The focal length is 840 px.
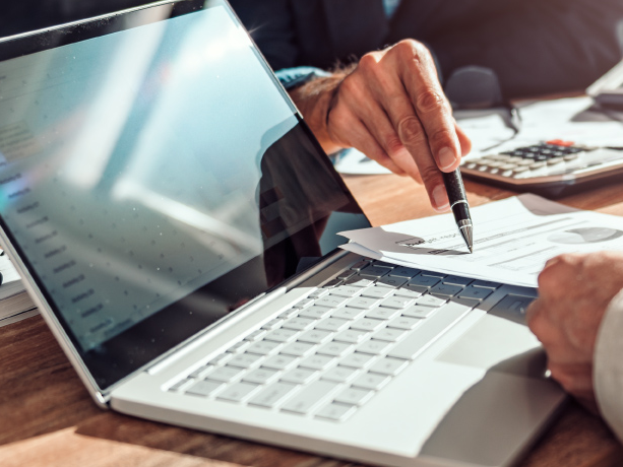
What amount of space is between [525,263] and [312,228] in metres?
0.17

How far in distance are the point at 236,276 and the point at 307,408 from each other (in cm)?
18

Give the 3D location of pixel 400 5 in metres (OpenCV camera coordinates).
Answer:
(0.18, -0.47, 1.74)

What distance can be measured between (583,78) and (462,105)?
291 millimetres

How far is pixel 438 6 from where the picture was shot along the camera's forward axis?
172 cm

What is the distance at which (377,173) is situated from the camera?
107cm

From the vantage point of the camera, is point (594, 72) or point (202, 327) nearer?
point (202, 327)

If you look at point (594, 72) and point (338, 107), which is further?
point (594, 72)

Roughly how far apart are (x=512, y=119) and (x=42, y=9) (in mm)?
1306

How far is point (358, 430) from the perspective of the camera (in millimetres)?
434

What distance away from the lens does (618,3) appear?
159cm

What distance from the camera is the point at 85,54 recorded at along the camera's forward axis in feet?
1.99

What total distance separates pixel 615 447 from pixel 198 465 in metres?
0.22

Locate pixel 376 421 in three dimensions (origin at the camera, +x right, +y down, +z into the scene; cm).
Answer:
(3, 10, 44)

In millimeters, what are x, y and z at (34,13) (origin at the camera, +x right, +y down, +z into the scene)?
(-695, -551, 2065)

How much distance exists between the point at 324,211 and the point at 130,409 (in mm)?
300

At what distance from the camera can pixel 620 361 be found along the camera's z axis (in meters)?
0.44

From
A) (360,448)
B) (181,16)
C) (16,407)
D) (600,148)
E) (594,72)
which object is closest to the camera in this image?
(360,448)

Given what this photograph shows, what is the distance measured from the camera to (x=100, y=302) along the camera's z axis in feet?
1.71

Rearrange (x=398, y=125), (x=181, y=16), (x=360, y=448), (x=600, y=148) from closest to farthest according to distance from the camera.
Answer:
(x=360, y=448) → (x=181, y=16) → (x=398, y=125) → (x=600, y=148)

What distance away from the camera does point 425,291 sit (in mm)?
617

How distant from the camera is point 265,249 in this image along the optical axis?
2.13 feet

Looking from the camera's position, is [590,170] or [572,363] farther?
[590,170]
